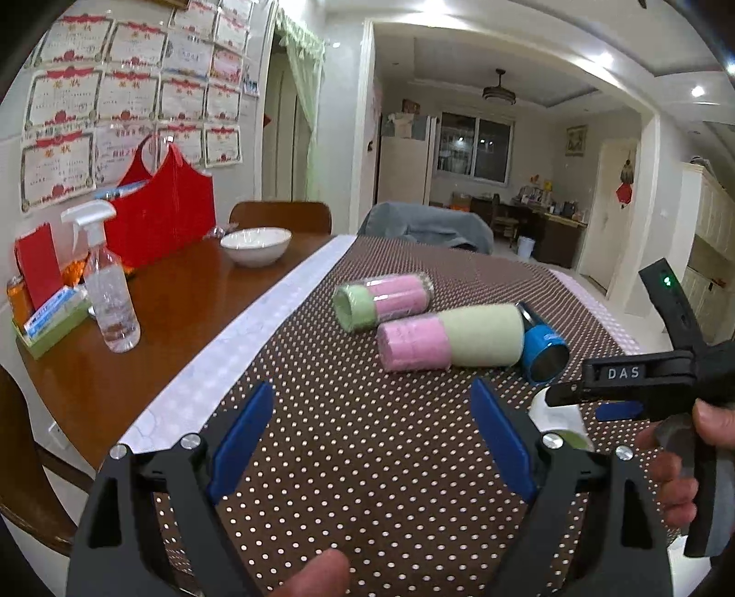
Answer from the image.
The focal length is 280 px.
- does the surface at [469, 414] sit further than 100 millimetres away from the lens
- yes
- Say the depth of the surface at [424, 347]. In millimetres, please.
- roughly 292 millimetres
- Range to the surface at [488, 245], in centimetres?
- roughly 97.7 centimetres
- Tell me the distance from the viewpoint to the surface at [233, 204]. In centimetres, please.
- roughly 122.6 centimetres
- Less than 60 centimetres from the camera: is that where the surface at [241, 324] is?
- yes
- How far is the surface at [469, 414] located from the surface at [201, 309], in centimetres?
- roughly 41.6 centimetres
